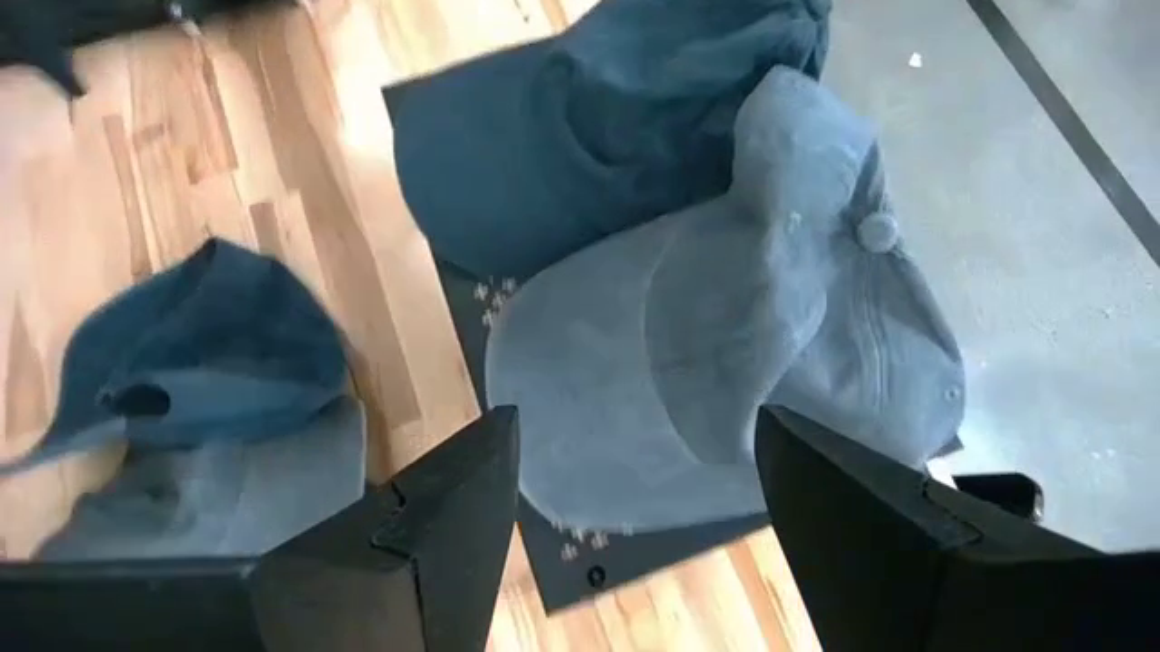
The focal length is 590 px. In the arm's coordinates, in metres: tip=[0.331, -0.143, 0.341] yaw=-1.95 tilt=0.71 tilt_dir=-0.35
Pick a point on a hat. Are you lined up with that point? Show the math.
Hat: at (747, 306)
Going straight down, the gripper lands at: (622, 493)
Gap right in the image ~ 0.047 m
Gap up in the image ~ 0.064 m
Image right, in the arm's axes = (cos(yaw), sin(yaw)) = (cos(-1.95), sin(-1.95)) = (-0.370, -0.929)
Image up, in the arm's axes = (-sin(yaw), cos(yaw)) = (0.929, -0.370)
Move = gap right * image right + gap up * image up = 0.047 * (-0.370, -0.929) + 0.064 * (0.929, -0.370) = (0.042, -0.067) m
New position = tip + move = (0.331, -0.143) + (0.042, -0.067) = (0.373, -0.210) m
Length of the move = sqrt(0.042**2 + (-0.067)**2) = 0.079 m
Lined up (within 0.02 m)? 0.079 >= 0.02, so no
